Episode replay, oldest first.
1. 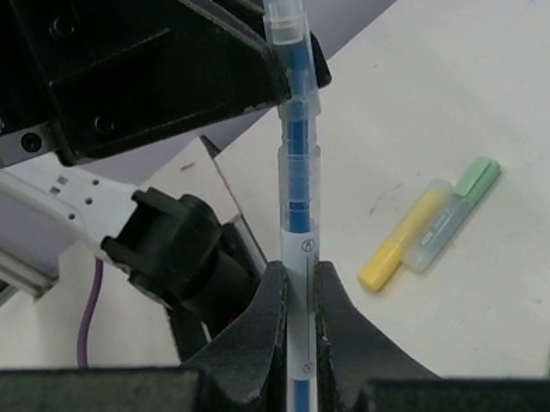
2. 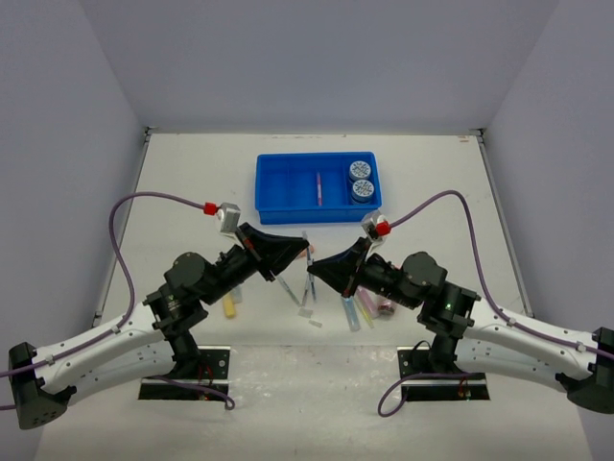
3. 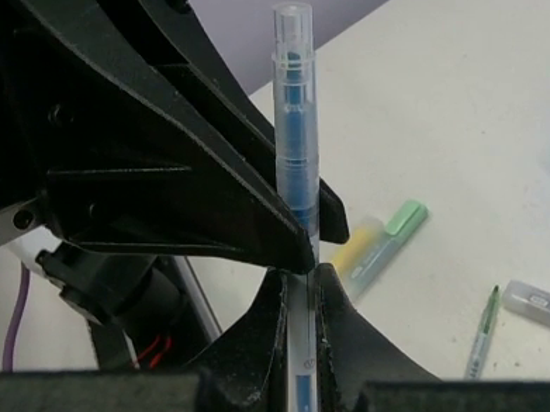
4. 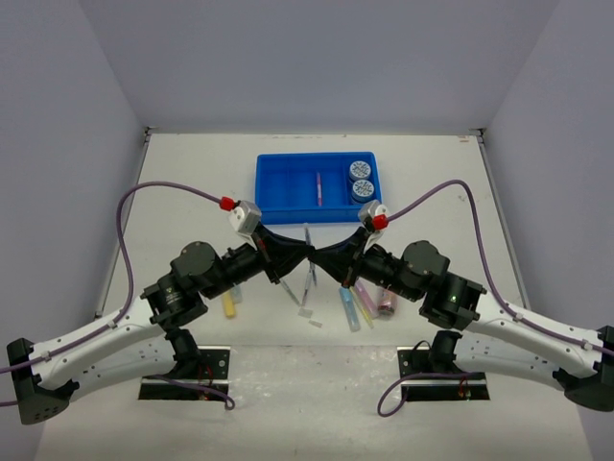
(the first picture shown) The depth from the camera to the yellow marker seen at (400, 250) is 47 centimeters.
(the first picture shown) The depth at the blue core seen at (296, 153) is 13 centimeters.
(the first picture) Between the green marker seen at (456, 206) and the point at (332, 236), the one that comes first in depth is the green marker seen at (456, 206).
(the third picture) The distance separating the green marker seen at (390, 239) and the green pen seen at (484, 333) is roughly 12 centimeters.
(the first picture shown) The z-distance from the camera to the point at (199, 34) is 13 centimeters.
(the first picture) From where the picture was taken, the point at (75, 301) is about 72 centimeters away.
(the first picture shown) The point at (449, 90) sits 56 centimeters from the camera.
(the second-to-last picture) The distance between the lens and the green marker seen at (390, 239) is 50 centimeters.
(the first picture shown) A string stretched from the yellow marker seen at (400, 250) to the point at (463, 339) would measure 9 centimeters.
